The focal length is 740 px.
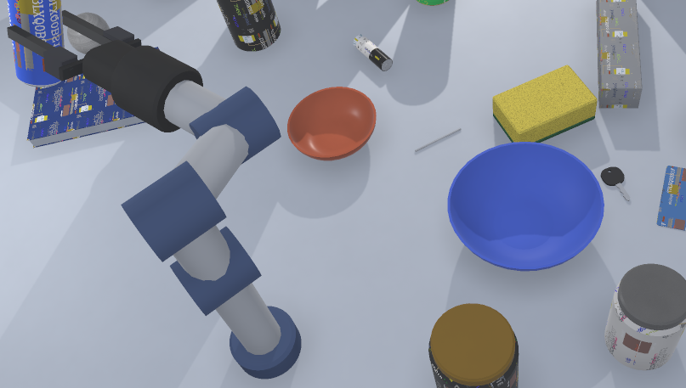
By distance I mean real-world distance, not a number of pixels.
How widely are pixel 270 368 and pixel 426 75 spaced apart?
18.53 inches

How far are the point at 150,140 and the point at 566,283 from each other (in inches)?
23.99

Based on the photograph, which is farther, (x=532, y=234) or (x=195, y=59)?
(x=195, y=59)

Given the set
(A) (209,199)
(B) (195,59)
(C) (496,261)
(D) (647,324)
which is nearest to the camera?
(A) (209,199)

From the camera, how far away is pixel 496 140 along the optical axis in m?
0.951

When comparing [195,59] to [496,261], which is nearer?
[496,261]

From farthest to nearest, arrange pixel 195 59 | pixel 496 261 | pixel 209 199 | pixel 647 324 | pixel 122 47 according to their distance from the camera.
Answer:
pixel 195 59 > pixel 496 261 > pixel 122 47 > pixel 647 324 > pixel 209 199

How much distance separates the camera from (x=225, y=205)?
0.975 meters

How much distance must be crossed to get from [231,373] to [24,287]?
327 millimetres

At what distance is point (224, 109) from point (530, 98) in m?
0.436

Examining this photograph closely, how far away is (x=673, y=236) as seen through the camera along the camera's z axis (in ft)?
2.727

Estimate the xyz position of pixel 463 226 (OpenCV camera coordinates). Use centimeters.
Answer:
(14.1, 3.8, 86.0)

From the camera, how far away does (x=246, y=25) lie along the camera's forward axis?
1.080m

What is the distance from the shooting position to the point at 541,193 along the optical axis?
2.914 ft

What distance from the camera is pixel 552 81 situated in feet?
3.083

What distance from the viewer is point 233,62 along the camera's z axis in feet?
3.698

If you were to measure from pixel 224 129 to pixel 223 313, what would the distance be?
0.615ft

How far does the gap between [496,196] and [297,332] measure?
0.292 meters

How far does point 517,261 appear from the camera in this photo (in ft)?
2.746

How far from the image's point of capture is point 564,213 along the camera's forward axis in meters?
0.865

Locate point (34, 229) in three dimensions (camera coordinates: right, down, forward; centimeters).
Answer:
(-42.7, 4.9, 101.5)

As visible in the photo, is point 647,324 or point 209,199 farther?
point 647,324

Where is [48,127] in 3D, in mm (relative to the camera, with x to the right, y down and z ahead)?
(-440, -99, 1097)
